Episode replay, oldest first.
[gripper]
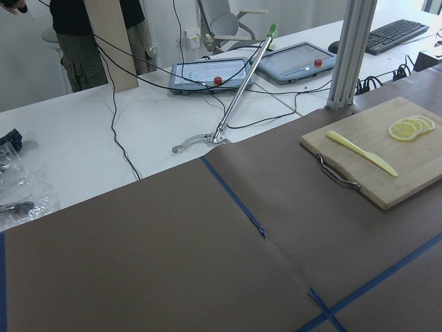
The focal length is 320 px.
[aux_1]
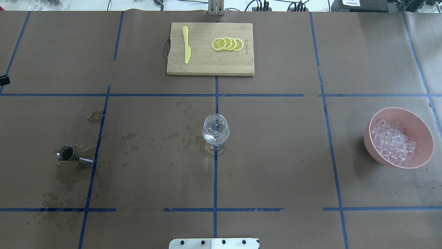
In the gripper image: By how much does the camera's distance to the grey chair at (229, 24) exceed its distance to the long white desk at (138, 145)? 118.4cm.
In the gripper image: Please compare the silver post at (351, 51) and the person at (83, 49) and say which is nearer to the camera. The silver post.
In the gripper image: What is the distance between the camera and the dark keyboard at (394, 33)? 142.9cm.
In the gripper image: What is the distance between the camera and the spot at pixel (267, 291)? 47.1cm.
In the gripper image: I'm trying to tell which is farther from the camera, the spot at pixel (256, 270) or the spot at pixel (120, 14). The spot at pixel (120, 14).
